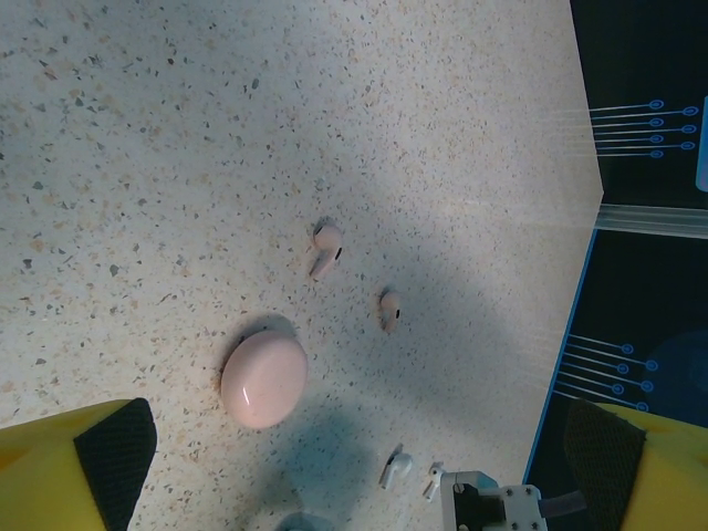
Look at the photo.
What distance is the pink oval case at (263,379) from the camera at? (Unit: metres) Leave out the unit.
0.209
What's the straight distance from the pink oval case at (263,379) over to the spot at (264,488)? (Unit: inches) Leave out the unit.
3.2
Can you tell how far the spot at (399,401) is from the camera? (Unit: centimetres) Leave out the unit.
34.9
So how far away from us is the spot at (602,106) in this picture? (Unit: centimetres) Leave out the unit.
64.2
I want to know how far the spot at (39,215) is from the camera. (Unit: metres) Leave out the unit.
0.145
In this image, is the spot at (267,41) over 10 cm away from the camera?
Yes
